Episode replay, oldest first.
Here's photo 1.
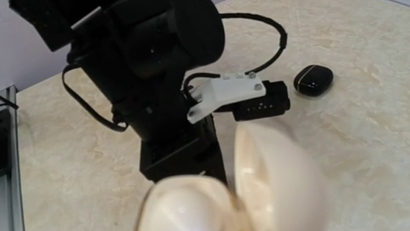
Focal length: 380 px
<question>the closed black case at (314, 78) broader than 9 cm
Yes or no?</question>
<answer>No</answer>
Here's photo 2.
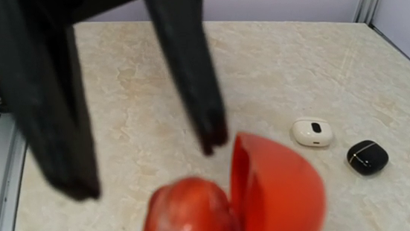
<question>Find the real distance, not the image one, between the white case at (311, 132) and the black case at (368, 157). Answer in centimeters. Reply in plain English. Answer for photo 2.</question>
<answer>The distance separating the white case at (311, 132) and the black case at (368, 157) is roughly 7.8 cm.</answer>
